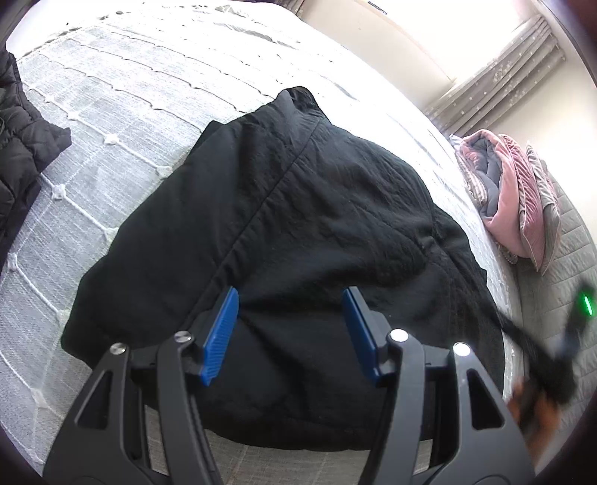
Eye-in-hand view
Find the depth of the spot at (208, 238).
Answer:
5.3 inches
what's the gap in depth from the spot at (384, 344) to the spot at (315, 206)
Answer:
4.1 inches
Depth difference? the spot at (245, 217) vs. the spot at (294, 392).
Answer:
1.3 inches
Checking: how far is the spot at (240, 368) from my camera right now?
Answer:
4.4 inches
